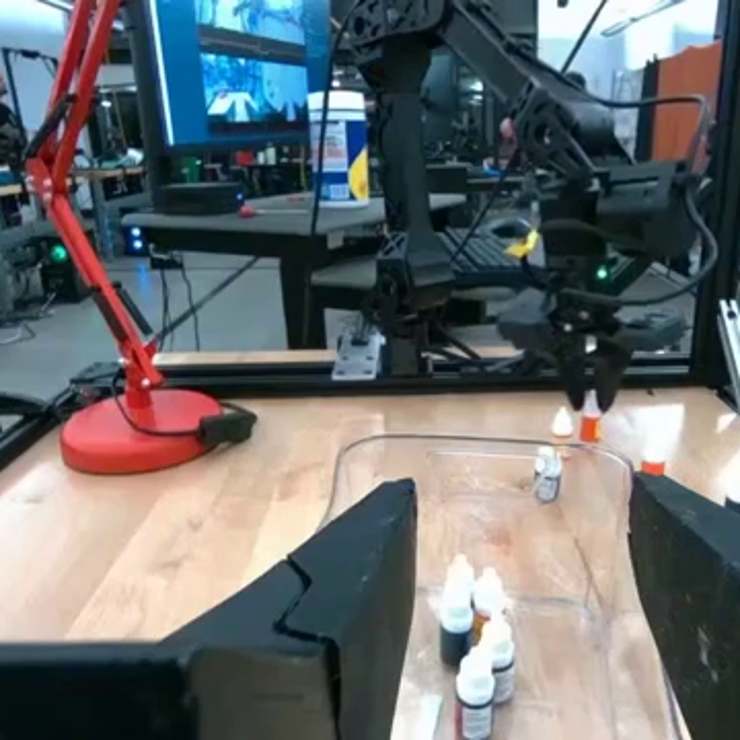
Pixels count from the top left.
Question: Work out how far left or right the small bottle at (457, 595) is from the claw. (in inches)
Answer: Left 0.4 in

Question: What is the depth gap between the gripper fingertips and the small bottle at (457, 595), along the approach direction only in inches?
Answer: Roughly 9.1 in

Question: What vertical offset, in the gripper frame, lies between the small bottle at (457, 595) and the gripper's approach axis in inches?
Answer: Down 7.9 in

